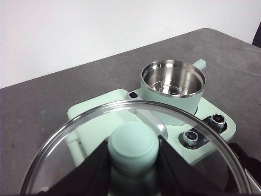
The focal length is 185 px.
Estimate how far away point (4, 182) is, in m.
0.400
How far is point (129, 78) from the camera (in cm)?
68.9
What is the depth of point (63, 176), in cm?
15.0
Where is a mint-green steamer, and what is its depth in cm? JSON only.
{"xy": [173, 81], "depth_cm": 51.9}
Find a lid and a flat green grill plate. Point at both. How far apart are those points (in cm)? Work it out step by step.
Lid: at (134, 108), depth ≈ 20.1 cm
Flat green grill plate: at (102, 130), depth ≈ 27.4 cm
Offset in the image plane ≈ 6.0 cm
Depth offset = 27.4 - 20.1 = 7.3 cm
Total distance = √(offset in the image plane² + depth offset²) = √(6.0² + 7.3²) = 9.4 cm
